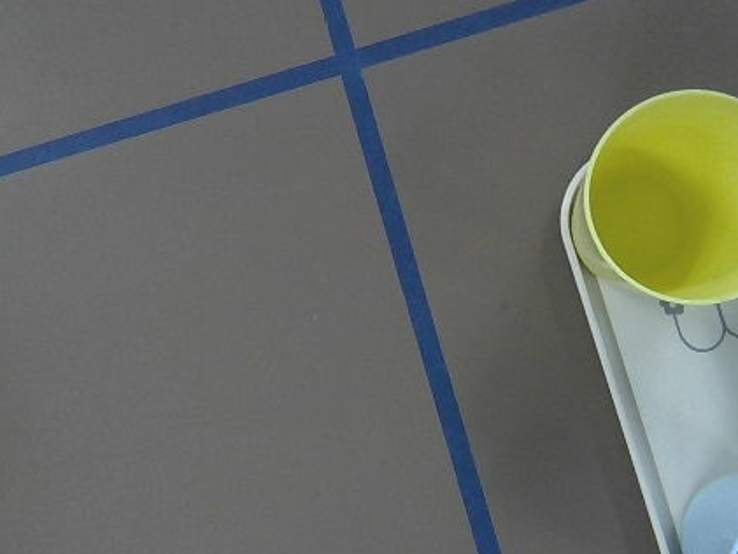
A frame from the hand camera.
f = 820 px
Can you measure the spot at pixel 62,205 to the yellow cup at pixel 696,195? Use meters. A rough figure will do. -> Around 0.29 m.
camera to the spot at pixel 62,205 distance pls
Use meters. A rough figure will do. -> Around 0.39 m.
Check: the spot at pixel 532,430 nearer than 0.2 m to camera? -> No.
